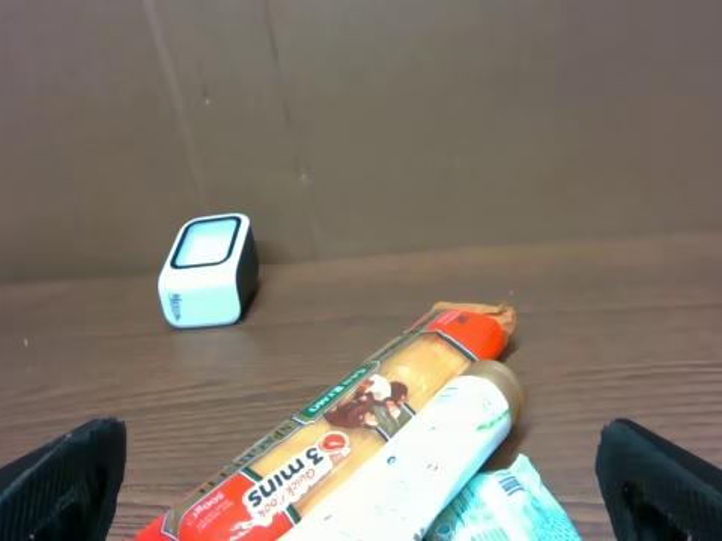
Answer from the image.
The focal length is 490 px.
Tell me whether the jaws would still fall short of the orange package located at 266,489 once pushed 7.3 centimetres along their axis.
yes
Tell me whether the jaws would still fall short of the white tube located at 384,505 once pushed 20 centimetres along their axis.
no
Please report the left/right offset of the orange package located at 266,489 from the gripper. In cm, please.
left by 5.1
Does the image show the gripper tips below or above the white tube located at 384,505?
above
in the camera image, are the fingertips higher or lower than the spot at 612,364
lower
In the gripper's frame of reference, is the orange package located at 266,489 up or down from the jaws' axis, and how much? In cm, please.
down by 15.3
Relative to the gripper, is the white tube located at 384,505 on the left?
no
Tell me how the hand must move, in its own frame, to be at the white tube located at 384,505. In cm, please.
right by 1.2 / down by 13.7 / forward by 9.9
